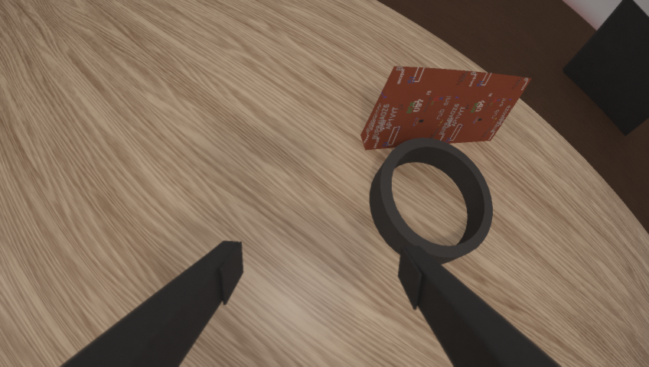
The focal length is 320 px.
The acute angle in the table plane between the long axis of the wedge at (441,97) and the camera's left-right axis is 12°.
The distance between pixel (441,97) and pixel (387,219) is 4 inches.
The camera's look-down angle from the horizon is 62°.
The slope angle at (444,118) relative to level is 80°.
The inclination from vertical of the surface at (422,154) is 0°.
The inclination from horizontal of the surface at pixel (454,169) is 90°.
